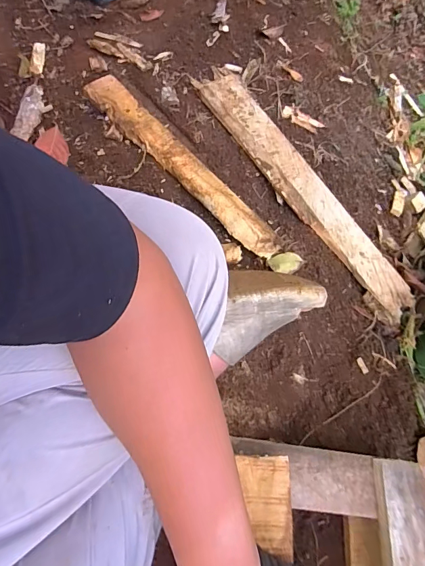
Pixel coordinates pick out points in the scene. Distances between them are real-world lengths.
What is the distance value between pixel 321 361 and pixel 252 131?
0.414m

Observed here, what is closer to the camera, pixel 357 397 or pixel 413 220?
pixel 357 397

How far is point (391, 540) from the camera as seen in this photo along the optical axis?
47.3 cm

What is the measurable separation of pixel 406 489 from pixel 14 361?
455 mm

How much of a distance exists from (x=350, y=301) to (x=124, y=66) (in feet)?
1.986

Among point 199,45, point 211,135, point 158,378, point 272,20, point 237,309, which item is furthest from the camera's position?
point 272,20

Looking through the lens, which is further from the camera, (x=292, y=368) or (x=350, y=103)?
(x=350, y=103)

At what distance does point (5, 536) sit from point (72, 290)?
268mm

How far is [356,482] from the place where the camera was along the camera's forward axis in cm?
50.1

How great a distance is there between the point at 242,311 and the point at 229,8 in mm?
778

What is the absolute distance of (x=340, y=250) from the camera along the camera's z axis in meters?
0.660

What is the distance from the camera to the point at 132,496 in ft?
1.353

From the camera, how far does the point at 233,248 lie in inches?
23.75

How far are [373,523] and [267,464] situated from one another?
0.197 metres

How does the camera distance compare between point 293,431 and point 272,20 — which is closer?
point 293,431

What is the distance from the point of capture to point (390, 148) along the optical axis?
3.071 feet

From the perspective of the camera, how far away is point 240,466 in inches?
16.86

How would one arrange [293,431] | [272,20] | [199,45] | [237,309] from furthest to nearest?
[272,20]
[199,45]
[293,431]
[237,309]

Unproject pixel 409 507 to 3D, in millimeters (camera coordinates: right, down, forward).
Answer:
(222, 246, 490)

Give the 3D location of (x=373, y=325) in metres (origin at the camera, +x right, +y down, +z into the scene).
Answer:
(0.256, 0.061, 0.639)

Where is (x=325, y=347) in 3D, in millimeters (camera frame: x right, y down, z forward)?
(169, 90, 606)

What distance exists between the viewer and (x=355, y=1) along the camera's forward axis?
1.480 meters

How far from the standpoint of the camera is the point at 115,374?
0.900 ft
